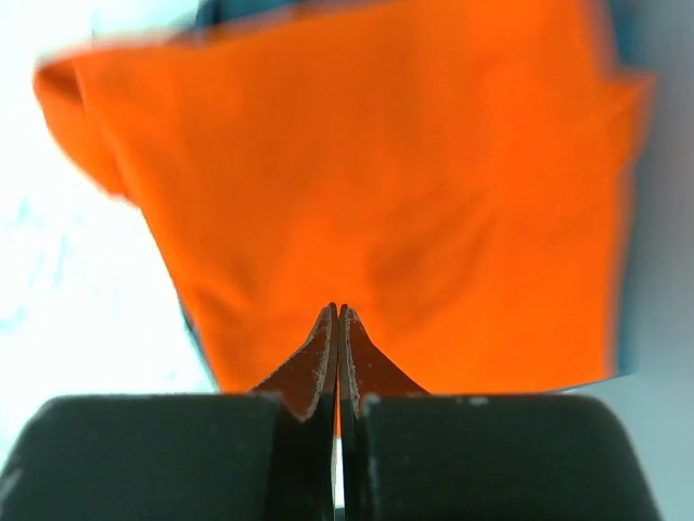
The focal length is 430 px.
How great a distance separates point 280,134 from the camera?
184 mm

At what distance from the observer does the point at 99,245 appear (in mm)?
237

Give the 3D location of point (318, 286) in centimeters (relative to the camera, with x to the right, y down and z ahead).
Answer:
(-1.3, 1.2, 20.5)

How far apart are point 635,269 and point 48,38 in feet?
1.097

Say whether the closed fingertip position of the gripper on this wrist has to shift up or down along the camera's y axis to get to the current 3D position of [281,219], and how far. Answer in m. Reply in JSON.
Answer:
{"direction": "up", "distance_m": 0.040}

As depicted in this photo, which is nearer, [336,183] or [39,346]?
[336,183]

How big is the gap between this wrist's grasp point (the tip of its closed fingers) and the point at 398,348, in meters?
0.076

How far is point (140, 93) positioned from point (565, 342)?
23.2cm

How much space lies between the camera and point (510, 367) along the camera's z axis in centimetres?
22.3

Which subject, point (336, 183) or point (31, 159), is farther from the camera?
point (31, 159)

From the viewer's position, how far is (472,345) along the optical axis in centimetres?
21.9

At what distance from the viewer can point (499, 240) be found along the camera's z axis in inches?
8.30

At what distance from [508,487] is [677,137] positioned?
0.246m

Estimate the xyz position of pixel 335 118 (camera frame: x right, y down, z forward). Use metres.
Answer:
(-0.004, -0.063, 0.187)

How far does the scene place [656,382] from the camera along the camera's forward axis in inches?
9.40

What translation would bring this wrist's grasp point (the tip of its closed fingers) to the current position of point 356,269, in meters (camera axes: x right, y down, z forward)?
(0.007, -0.017, 0.059)

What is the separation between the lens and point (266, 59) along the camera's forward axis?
173 millimetres

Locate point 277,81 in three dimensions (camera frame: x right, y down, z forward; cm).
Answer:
(-2.8, -7.5, 17.7)

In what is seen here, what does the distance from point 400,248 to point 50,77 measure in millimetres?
162

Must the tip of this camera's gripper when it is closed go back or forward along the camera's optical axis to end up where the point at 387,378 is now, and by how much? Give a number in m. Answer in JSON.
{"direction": "back", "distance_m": 0.061}

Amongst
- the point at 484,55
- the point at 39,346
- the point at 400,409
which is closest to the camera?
the point at 400,409

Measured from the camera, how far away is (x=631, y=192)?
22.3 cm

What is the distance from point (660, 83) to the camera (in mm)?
203

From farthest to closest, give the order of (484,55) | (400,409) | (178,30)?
(178,30)
(484,55)
(400,409)

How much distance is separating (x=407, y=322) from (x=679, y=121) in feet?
0.541

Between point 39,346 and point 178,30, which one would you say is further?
point 39,346

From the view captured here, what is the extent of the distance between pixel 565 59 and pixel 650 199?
9.0 centimetres
